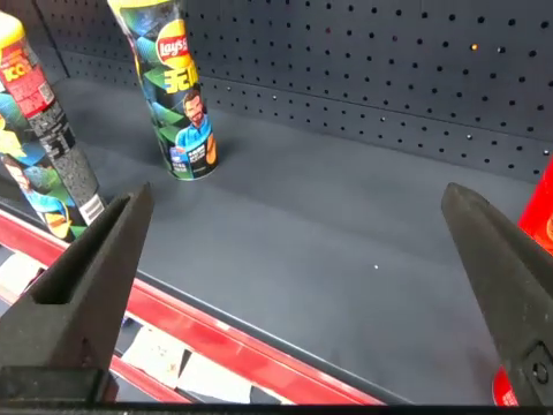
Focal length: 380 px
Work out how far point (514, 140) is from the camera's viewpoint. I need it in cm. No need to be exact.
Somewhere near 41 centimeters.
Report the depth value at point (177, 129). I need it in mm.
403 millimeters from the camera.
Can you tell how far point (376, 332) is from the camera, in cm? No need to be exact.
It's roughly 30 centimeters from the lens.
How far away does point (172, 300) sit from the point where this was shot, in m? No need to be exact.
I'd say 0.34 meters.
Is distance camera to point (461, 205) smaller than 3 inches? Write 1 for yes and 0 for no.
0
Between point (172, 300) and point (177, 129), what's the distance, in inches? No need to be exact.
I get 7 inches.
